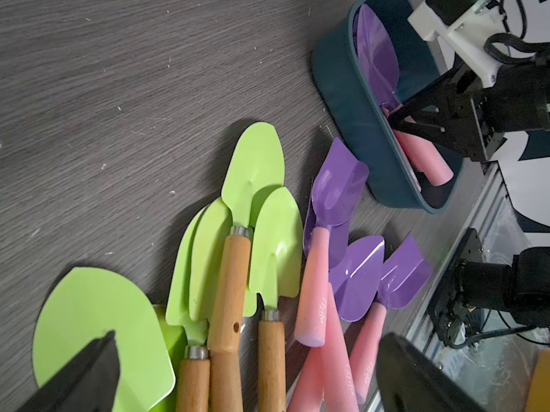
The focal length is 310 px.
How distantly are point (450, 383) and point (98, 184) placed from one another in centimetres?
20.8

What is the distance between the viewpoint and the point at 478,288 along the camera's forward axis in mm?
500

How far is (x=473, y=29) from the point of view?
26.9 centimetres

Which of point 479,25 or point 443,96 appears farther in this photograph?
point 443,96

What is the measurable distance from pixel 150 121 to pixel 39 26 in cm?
8.9

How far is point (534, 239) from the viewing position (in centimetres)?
76.9

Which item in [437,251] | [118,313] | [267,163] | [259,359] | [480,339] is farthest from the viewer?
[480,339]

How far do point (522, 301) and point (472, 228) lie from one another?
14.7 cm

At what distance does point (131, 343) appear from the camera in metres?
0.195

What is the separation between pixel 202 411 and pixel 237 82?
246 mm

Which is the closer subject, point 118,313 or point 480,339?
point 118,313

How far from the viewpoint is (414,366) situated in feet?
0.282

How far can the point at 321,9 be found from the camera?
1.222ft

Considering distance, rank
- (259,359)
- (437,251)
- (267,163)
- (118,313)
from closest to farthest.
(118,313)
(259,359)
(267,163)
(437,251)

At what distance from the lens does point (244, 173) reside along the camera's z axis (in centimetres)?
27.3

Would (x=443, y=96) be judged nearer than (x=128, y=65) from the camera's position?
No

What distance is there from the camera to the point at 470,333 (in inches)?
20.68

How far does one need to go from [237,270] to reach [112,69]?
16.7cm

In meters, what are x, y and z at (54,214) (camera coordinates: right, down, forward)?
(-0.140, 0.005, 0.183)

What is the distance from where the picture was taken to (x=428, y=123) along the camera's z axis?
0.342 m

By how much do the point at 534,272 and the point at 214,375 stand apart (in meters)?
0.434

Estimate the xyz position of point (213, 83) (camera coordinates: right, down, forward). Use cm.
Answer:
(-5.6, -10.3, 26.6)

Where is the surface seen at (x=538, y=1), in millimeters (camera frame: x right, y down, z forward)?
(438, -325, 551)
